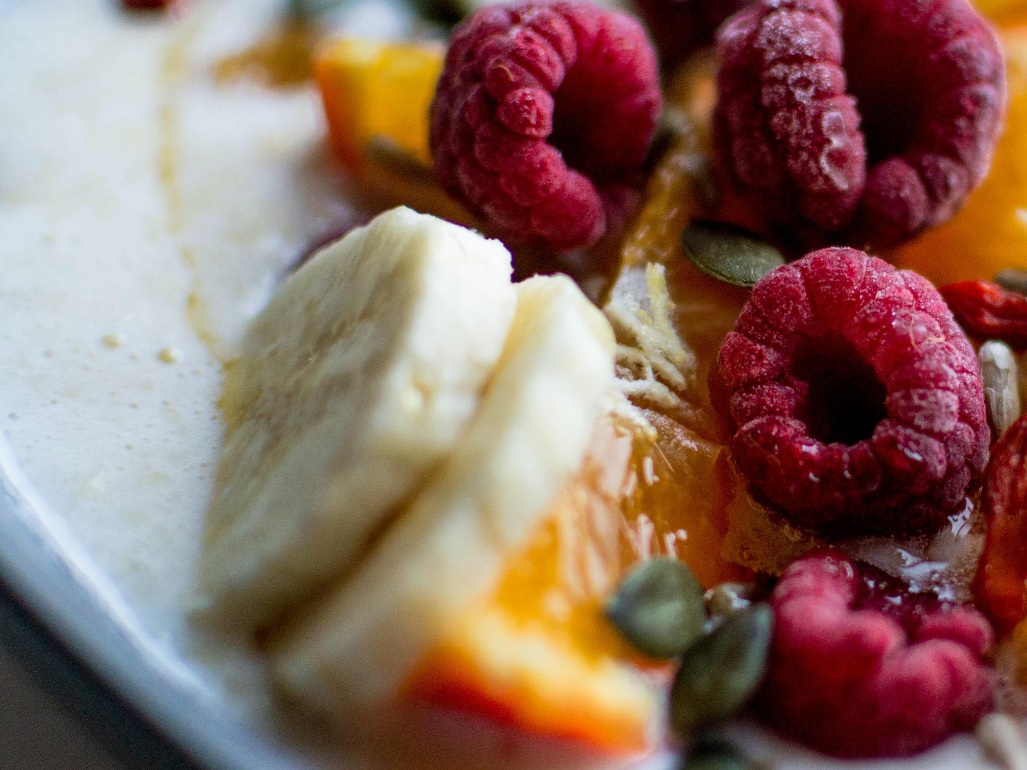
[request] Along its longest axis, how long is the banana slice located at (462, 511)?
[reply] About 2.9 centimeters
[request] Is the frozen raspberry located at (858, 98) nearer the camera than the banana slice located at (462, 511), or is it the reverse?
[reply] The banana slice
